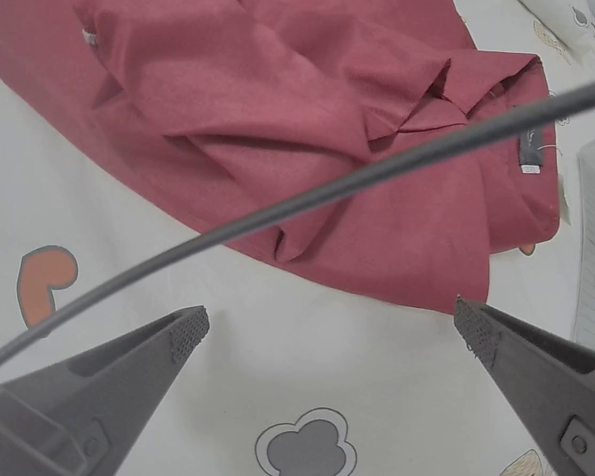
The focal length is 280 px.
Prompt: Could you estimate how far the surface at (87,165) is from the camera? Round it.
Response: 11 centimetres

Prompt: I'd like to know which is nearer the camera: the surface at (230,273) or the surface at (204,111).
Response: the surface at (204,111)

Prompt: Which one is closer up, the surface at (319,214) or the surface at (174,362)?
Response: the surface at (174,362)

Prompt: At what distance from the camera does the surface at (105,208) appear? Round it.
Response: 11 centimetres

Prompt: distance from camera to the surface at (452,392)? Round it.
Response: 13 centimetres

